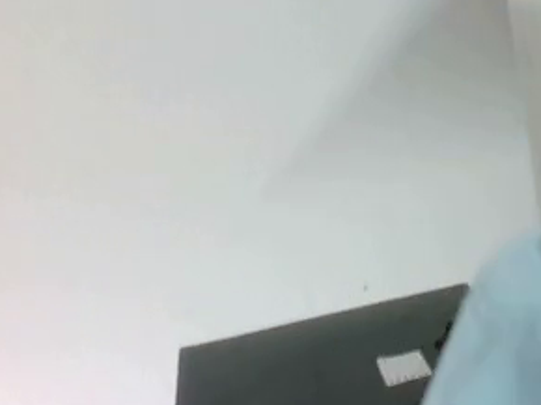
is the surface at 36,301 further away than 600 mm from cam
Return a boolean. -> true
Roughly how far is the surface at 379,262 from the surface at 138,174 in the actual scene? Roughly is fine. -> 263 mm
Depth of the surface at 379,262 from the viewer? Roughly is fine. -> 1175 mm
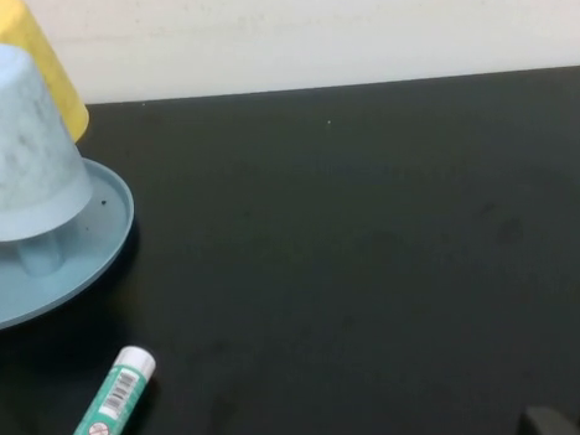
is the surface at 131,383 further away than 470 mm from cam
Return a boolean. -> false
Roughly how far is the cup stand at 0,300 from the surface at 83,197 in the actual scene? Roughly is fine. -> 78 mm
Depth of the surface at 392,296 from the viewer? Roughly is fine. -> 395 mm
